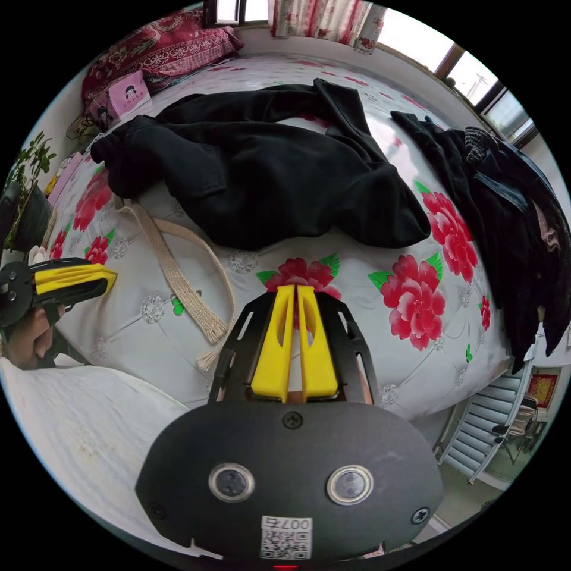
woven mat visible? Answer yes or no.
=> No
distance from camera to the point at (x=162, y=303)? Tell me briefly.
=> 17.3cm.
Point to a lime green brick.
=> I can't tell, because I don't see any lime green brick.
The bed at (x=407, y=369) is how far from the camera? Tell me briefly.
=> 18.2cm.
